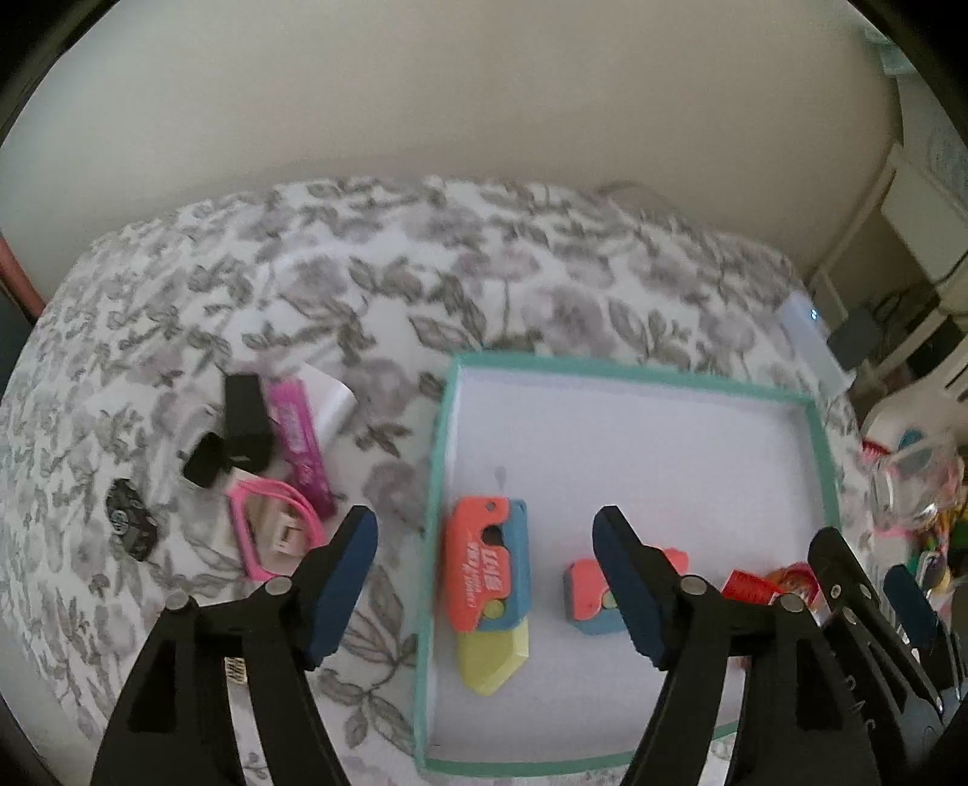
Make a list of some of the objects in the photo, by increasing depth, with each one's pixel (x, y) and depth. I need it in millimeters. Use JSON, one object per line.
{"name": "yellow block", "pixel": [487, 660], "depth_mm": 157}
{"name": "beige plastic part", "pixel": [282, 540], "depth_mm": 178}
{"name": "black rectangular box", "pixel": [248, 434], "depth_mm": 181}
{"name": "pink plastic frame", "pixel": [316, 535], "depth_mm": 183}
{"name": "white power adapter", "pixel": [330, 401], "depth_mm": 210}
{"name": "white tray", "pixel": [729, 474], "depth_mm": 219}

